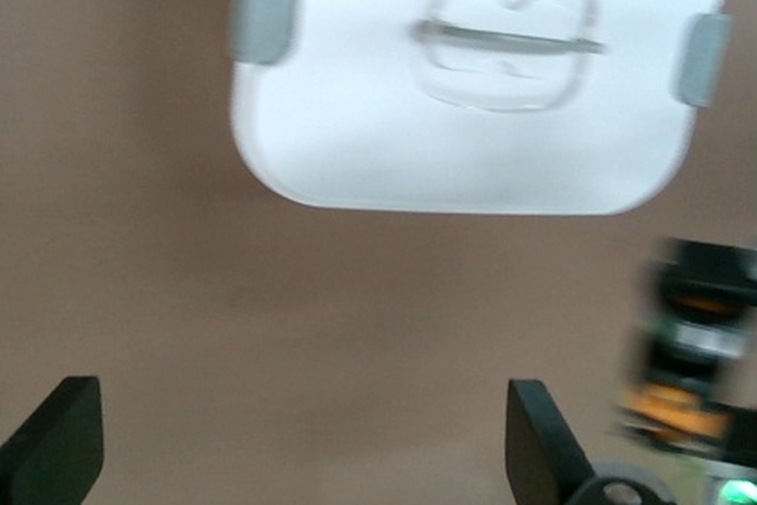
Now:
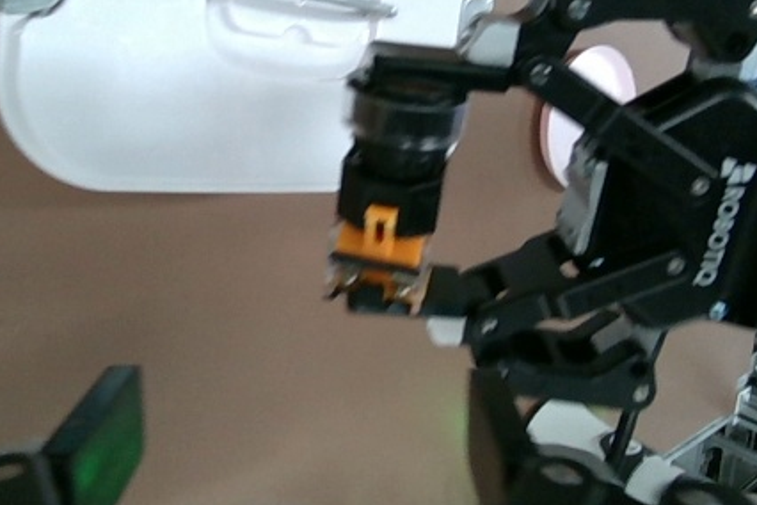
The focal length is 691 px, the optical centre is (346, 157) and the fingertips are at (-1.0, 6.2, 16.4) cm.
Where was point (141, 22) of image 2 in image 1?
[354, 66]
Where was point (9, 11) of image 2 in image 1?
[245, 61]
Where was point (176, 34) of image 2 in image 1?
[385, 74]
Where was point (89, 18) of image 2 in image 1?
[311, 65]
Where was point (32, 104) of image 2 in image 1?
[263, 137]
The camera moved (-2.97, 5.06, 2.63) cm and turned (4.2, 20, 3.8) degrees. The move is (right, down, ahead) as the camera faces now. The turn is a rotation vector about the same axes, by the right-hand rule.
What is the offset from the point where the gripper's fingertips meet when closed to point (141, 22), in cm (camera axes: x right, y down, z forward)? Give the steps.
In image 1: (354, 66)
Lens distortion: small
With the camera's turn undone = (354, 66) rotated by (-4.2, -20, -3.8) degrees = (100, 122)
Shift in y = 122 − 22 = 100 px
Pixels from centre = 122 − 157 = -35 px
Depth = (focal length × move down − pixels from centre × move ahead) / shift = (691 × 5.06 − (-35) × 2.63) / 100 = (3496.46 − (-92.05)) / 100 = 3588.51 / 100 = 35.9 cm
Right of the camera = (x − centre x) × depth / focal length = (141 − 346) × 35.9 / 691 = -10.7 cm
Down from the camera = (y − centre y) × depth / focal length = (22 − 157) × 35.9 / 691 = -7.0 cm
From the fingertips = (right, down, depth) − fingertips = (-10.7, -7.0, 35.9) − (-1.0, 6.2, 16.4) = (-9.7, -13.2, 19.5) cm
Between the fingers? no
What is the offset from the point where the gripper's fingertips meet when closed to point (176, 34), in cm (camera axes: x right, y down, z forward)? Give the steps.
In image 1: (385, 74)
Lens distortion: small
With the camera's turn undone = (385, 74) rotated by (-4.2, -20, -3.8) degrees = (134, 129)
Shift in y = 129 − 34 = 95 px
Pixels from centre = 129 − 157 = -28 px
Depth = (focal length × move down − pixels from centre × move ahead) / shift = (691 × 5.06 − (-28) × 2.63) / 95 = (3496.46 − (-73.64)) / 95 = 3570.1 / 95 = 37.6 cm
Right of the camera = (x − centre x) × depth / focal length = (176 − 346) × 37.6 / 691 = -9.3 cm
Down from the camera = (y − centre y) × depth / focal length = (34 − 157) × 37.6 / 691 = -6.7 cm
From the fingertips = (right, down, depth) − fingertips = (-9.3, -6.7, 37.6) − (-1.0, 6.2, 16.4) = (-8.3, -12.9, 21.2) cm
Between the fingers? no
